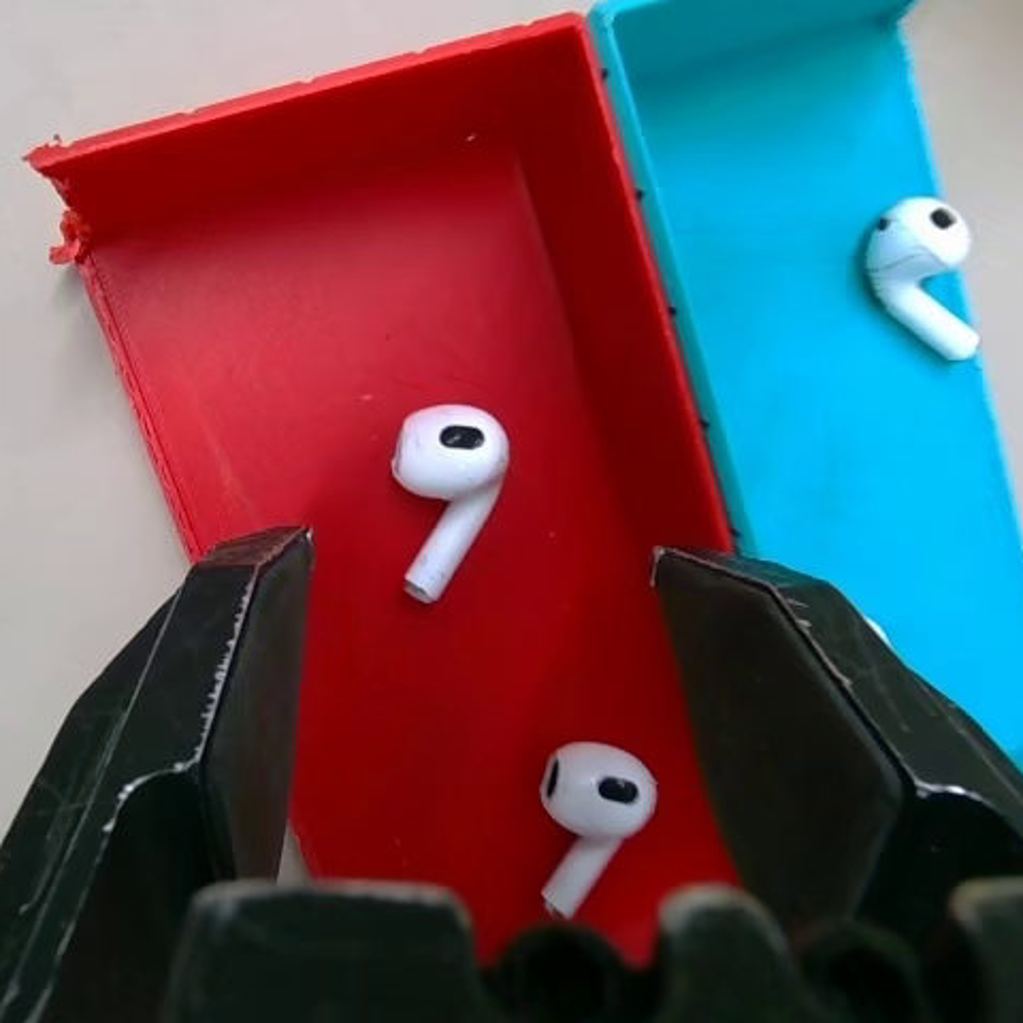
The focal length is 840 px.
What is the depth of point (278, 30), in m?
0.134
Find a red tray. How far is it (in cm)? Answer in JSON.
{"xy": [316, 261], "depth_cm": 13.4}
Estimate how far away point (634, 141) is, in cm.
11.7
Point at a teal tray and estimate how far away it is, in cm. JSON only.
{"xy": [766, 111], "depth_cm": 14.9}
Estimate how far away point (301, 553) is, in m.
0.108
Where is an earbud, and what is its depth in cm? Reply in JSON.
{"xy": [921, 239], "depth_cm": 14.7}
